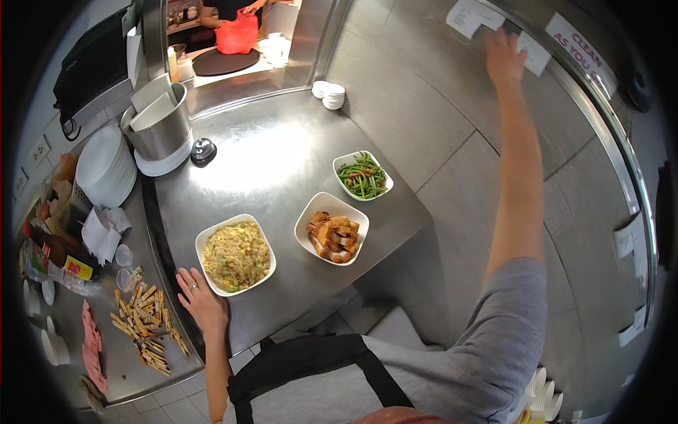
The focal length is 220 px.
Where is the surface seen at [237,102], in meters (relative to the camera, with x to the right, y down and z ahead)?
(-0.377, -0.408, 0.629)

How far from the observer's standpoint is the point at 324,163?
61.8 cm

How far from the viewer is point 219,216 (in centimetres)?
45.0

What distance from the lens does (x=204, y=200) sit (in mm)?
452

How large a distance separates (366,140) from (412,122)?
21.2 cm

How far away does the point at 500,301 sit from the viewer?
0.165 meters

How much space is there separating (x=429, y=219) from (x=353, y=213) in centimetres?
30.9

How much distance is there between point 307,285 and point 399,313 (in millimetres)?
656

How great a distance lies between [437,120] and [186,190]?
2.255ft

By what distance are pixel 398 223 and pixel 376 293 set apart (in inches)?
24.10

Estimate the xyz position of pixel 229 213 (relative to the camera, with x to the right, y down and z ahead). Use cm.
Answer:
(-26.6, -0.8, 46.2)

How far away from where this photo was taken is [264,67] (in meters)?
0.834

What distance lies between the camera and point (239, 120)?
603 millimetres

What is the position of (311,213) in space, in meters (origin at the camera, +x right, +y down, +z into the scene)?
(-0.072, -0.009, 0.491)

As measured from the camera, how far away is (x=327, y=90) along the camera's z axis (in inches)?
27.21

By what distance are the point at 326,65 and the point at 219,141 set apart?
51.4 centimetres

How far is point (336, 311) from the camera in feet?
4.247

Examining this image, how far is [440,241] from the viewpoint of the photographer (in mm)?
686

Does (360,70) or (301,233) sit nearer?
(301,233)
